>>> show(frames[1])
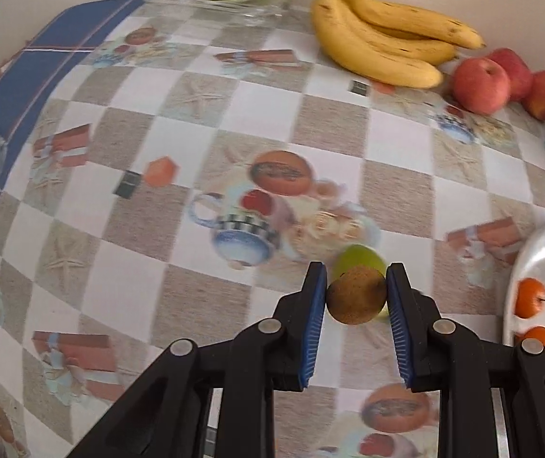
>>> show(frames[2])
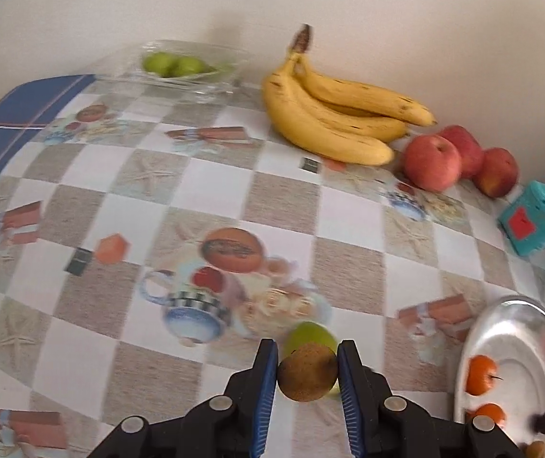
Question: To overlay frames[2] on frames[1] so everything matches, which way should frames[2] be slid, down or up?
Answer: up

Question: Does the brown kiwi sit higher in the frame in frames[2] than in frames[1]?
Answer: no

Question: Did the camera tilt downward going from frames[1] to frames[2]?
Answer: no

